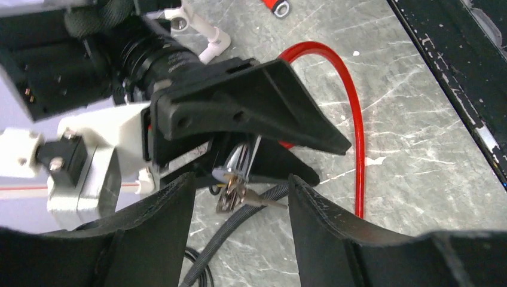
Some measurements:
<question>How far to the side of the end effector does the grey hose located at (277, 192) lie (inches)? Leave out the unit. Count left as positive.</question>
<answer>-1.8</answer>
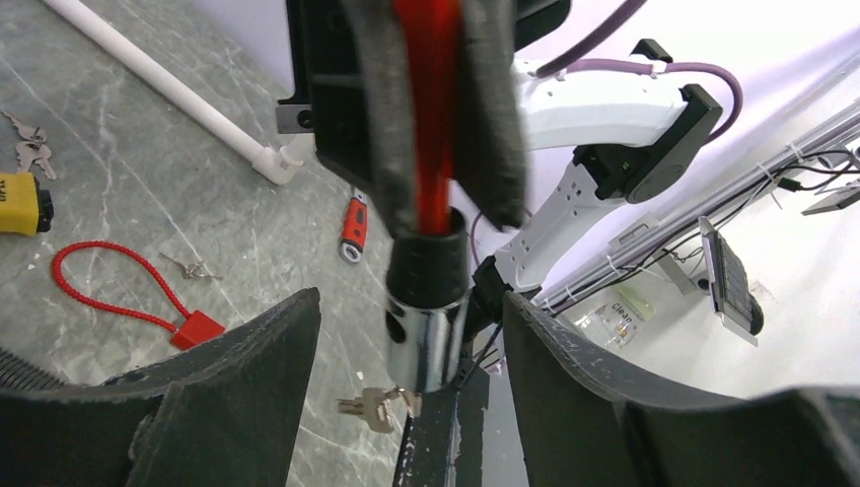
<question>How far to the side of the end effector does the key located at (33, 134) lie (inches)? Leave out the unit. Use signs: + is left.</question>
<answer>13.7</answer>
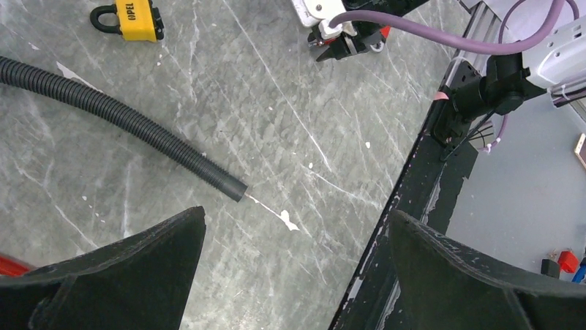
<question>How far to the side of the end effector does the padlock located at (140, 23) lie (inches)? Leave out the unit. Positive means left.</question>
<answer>7.2</answer>
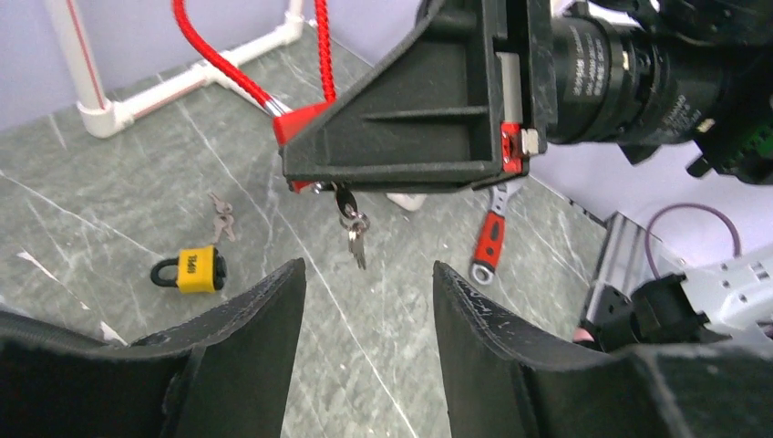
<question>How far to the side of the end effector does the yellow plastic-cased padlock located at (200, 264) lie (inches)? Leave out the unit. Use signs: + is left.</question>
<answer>7.4</answer>
